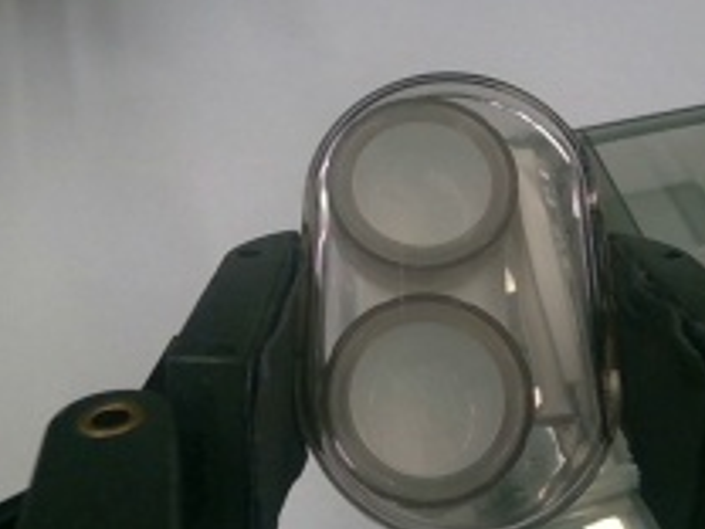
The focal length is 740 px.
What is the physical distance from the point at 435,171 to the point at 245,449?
3.8 cm

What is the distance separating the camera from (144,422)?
6.6cm

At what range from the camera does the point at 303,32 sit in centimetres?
29.3

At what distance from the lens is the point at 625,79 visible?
0.29 metres

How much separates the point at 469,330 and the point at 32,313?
0.18 meters

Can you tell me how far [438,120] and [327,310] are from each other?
2.6 centimetres

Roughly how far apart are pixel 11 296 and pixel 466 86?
0.18 m

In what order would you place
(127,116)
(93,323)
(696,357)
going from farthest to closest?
(127,116), (93,323), (696,357)

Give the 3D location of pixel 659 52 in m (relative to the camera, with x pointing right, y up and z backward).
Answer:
(0.130, 0.089, -0.301)

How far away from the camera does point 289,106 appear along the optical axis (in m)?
0.27

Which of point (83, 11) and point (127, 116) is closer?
point (127, 116)

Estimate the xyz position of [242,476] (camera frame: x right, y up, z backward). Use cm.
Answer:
(-1.0, -2.0, -7.0)

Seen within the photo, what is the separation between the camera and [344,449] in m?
0.08

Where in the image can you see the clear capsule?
(455,306)

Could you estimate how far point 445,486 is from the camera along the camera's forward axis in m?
0.08

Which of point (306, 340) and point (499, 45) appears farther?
point (499, 45)

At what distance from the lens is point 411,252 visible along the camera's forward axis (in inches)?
3.24

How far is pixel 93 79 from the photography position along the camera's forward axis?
273 mm
